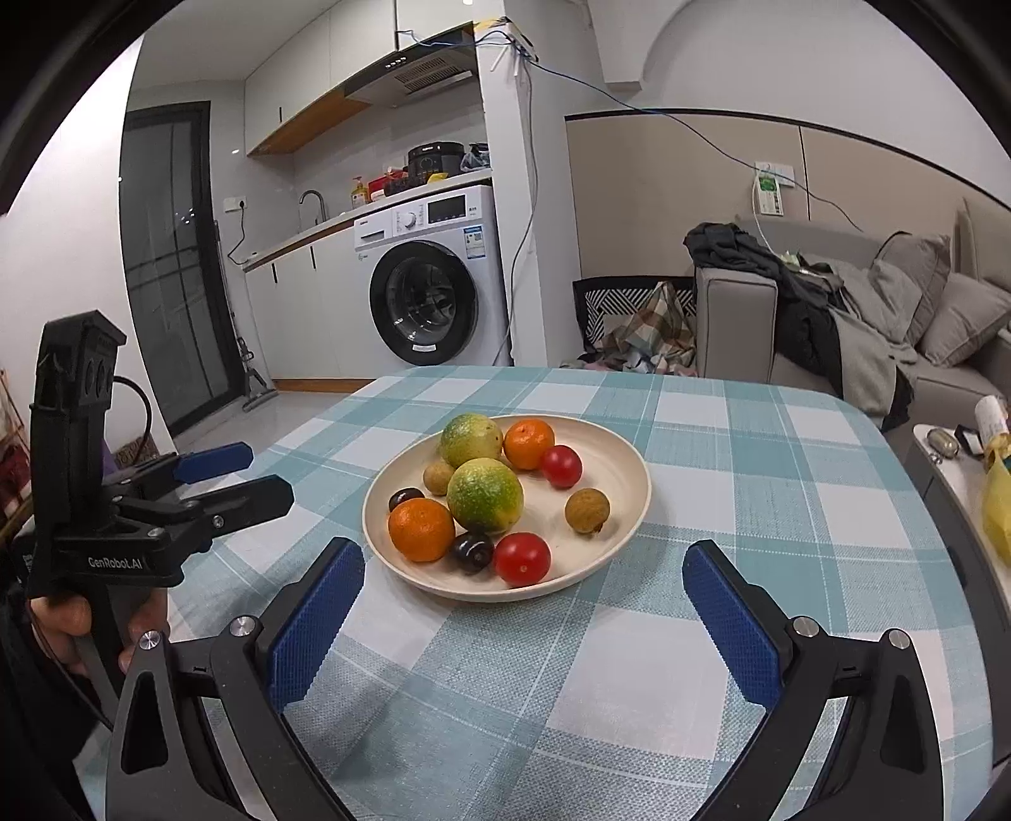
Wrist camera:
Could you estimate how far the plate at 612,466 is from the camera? The camera is 28.8 centimetres from the plate at 612,466.
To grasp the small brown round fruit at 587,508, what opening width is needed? My estimate is 2.7 centimetres.
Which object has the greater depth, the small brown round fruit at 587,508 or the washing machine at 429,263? The washing machine lies farther out.
